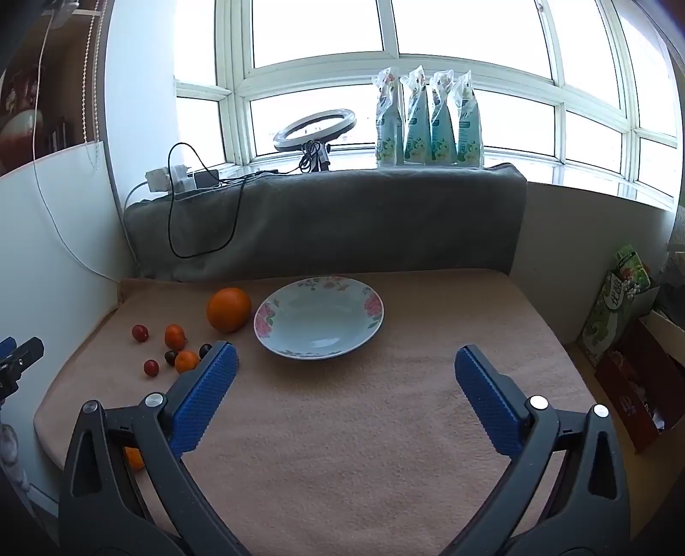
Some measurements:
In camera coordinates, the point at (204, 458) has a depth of 190mm.
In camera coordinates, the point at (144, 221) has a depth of 447mm.
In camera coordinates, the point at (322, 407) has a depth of 253mm.
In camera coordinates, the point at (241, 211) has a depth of 421mm.
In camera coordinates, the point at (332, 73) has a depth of 878mm.
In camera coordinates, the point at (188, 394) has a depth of 69mm.
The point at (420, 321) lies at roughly 360mm from the camera.
